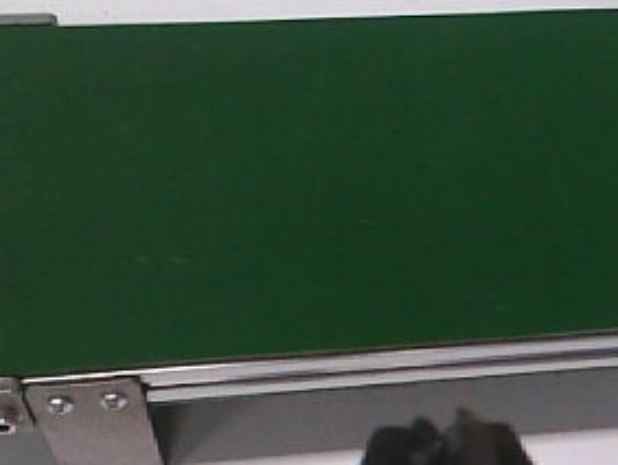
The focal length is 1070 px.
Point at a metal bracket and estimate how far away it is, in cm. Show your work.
Position in the image: (95, 420)
Endpoints: (41, 434), (150, 423)
Size in pixels = sqrt((150 - 41)^2 + (434 - 423)^2) = 110 px
True size: about 3.3 cm
Distance = focal length * true size / size in pixels = 1070 * 3.3 / 110 = 32.1 cm
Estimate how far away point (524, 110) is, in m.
0.396
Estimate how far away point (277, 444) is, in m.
0.387
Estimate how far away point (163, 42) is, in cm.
40.1
